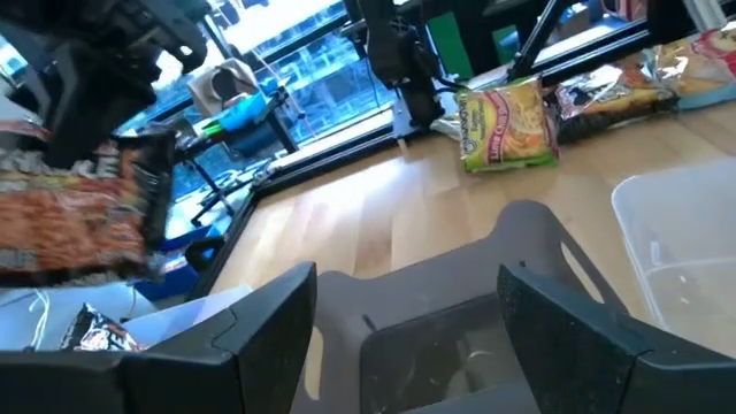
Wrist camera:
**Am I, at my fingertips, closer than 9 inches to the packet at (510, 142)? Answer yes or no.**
no

